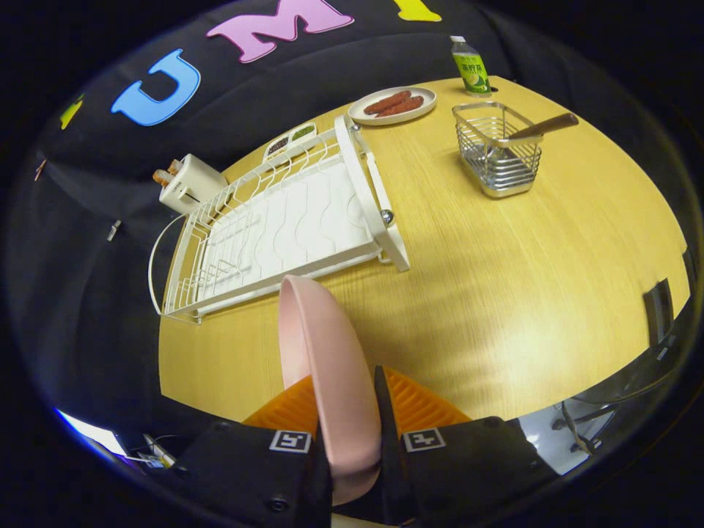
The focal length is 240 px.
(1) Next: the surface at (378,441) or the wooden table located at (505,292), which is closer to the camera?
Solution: the surface at (378,441)
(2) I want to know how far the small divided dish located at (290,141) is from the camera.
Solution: 523 millimeters
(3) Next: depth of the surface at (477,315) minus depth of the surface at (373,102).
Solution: -271 millimeters
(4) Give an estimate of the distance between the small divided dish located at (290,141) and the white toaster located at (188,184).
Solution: 276 millimeters
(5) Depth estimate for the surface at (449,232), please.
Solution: 242 millimeters
